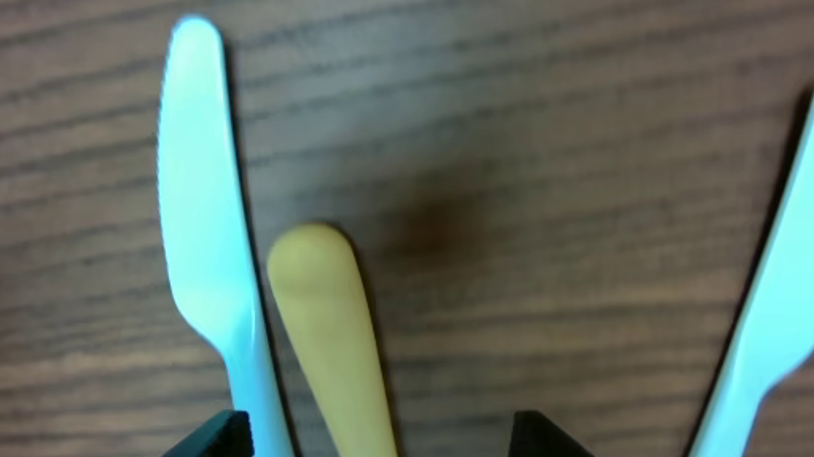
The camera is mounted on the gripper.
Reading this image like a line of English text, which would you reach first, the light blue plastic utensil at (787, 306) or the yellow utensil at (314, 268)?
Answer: the yellow utensil
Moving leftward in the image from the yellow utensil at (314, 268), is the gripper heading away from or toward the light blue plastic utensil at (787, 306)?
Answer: away from
